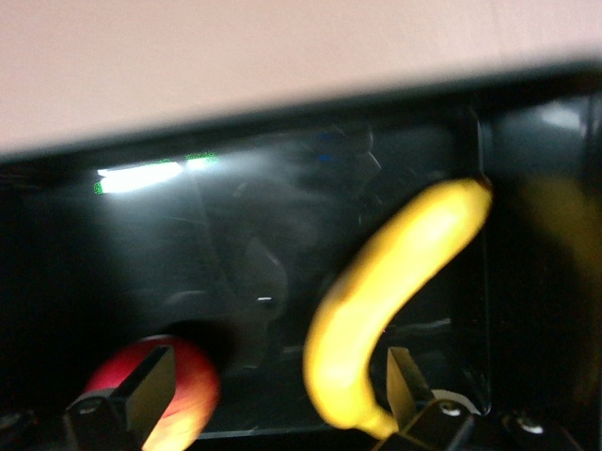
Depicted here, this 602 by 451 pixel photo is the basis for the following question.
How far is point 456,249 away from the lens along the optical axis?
0.664 feet

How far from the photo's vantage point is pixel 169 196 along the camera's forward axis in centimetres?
24.3

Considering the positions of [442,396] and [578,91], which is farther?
[442,396]

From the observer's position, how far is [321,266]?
0.246 metres

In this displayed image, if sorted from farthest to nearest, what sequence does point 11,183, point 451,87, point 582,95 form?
1. point 11,183
2. point 451,87
3. point 582,95

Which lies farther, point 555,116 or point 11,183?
point 11,183

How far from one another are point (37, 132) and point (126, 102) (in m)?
0.067

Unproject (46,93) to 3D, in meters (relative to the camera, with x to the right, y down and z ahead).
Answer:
(-0.166, -0.088, 0.233)

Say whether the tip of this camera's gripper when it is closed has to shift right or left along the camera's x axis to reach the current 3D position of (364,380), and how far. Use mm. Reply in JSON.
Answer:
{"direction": "right", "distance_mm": 49}

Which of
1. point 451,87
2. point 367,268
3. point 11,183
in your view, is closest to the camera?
point 451,87

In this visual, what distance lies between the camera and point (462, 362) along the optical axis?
0.837 ft

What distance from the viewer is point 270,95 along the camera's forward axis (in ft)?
0.731

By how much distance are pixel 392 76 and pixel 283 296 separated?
6.20 inches

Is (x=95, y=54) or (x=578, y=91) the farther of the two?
(x=95, y=54)

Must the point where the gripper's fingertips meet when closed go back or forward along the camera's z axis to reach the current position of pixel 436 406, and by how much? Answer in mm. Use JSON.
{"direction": "back", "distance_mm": 58}

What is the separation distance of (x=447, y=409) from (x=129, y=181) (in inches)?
8.90

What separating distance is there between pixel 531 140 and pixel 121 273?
0.270 m

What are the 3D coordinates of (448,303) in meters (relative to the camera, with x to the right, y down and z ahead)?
(0.097, 0.050, 0.245)

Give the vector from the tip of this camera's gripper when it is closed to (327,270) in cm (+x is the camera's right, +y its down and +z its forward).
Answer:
(2.6, -3.5, 8.3)

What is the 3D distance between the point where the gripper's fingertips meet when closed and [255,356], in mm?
110

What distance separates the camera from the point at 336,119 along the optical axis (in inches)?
8.58

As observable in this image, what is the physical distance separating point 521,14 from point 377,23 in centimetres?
7.9

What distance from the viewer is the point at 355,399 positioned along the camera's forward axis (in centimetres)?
23.0

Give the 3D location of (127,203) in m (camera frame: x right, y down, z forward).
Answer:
(-0.120, -0.018, 0.247)

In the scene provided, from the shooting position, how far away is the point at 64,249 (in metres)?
0.258

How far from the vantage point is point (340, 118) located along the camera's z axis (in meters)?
0.217

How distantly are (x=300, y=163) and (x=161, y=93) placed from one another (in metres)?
0.098
